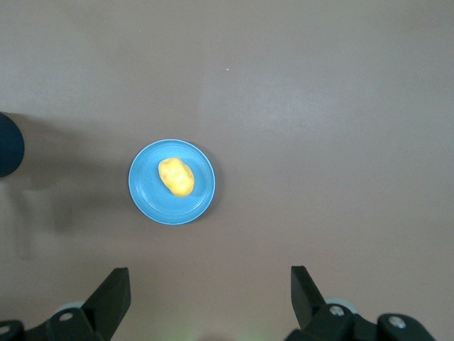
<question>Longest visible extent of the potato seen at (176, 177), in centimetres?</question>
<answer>9.5 cm, roughly.</answer>
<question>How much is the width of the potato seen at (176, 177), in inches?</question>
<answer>Looks like 2.4 in.</answer>
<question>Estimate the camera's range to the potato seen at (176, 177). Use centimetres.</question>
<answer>59.4 cm.</answer>
